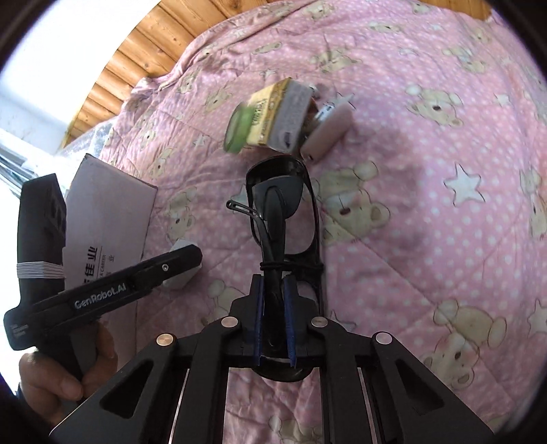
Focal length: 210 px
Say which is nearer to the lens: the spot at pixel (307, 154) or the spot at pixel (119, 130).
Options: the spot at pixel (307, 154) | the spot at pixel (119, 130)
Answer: the spot at pixel (307, 154)
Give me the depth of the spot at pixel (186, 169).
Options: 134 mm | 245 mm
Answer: 245 mm
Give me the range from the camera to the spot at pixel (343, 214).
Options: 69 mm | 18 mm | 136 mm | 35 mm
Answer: 136 mm
